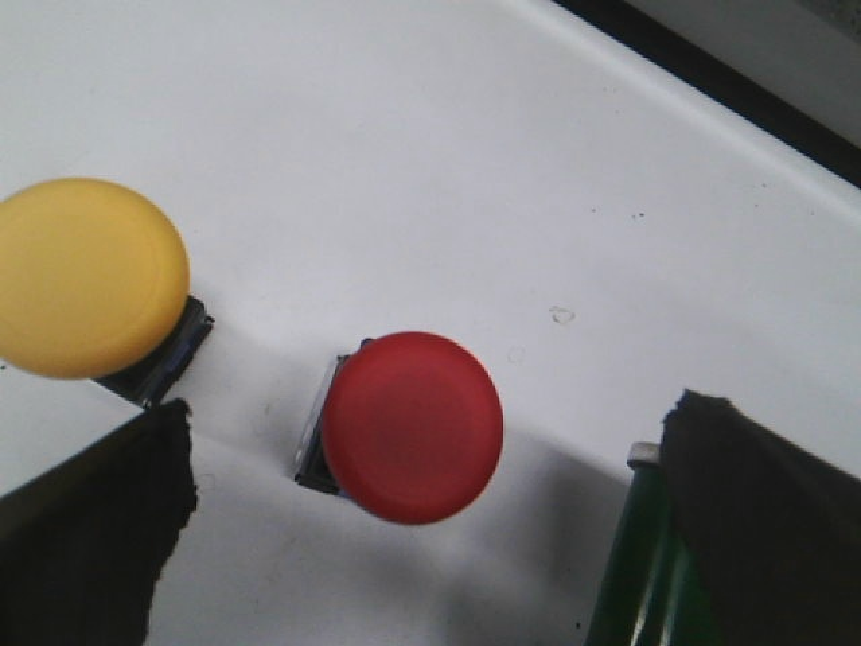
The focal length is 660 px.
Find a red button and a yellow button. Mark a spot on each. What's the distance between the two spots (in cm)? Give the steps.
Red button: pixel (410, 411), depth: about 13.5 cm
Yellow button: pixel (94, 261), depth: about 12.5 cm
Difference across the image: about 6.6 cm
Depth difference = 13.5 - 12.5 = 1.0 cm
Total distance = sqrt(difference across the image^2 + depth difference^2) = sqrt(6.6^2 + 1.0^2) = 6.7 cm
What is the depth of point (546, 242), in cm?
23.9
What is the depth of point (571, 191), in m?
0.247
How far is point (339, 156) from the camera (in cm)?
22.5
